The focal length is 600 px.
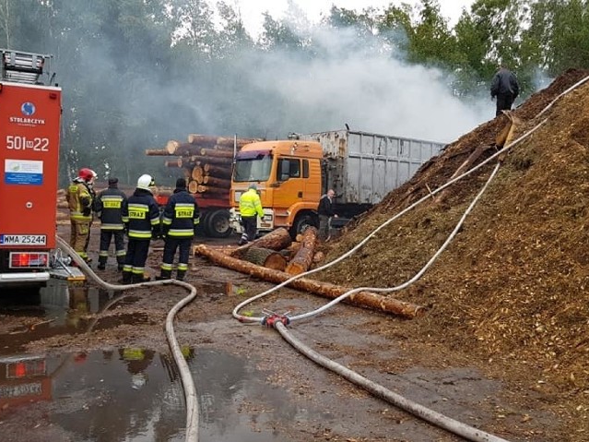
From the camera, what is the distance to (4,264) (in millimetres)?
6848

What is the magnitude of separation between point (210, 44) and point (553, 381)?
31801mm

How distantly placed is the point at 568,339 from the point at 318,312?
2.78m

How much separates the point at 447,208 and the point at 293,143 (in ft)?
22.8

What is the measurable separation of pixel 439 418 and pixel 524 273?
2.93m

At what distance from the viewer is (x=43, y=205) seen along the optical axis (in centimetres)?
699

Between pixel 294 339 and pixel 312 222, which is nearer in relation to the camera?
pixel 294 339

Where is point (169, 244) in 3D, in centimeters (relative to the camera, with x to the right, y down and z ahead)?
(-197, 38, 951)

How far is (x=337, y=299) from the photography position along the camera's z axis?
23.6 feet

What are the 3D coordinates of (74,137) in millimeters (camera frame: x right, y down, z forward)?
(-10988, -4190, 30326)

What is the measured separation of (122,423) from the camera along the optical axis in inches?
157

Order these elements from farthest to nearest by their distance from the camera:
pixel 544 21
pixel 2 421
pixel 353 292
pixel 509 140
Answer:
pixel 544 21 > pixel 509 140 > pixel 353 292 > pixel 2 421

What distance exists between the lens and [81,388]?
4660mm

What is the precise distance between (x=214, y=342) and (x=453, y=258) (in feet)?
10.9

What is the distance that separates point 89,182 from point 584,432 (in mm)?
9202

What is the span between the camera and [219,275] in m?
10.9

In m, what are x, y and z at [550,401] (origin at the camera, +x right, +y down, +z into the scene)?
(1.90, 1.34, 4.34)

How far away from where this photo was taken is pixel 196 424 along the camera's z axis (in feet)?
12.0

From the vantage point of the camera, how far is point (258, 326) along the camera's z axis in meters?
6.77

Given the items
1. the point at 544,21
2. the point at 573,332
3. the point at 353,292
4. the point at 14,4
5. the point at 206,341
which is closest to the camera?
the point at 573,332

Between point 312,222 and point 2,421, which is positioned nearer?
point 2,421

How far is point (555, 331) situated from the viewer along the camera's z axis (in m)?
5.29

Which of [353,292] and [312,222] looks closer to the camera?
[353,292]
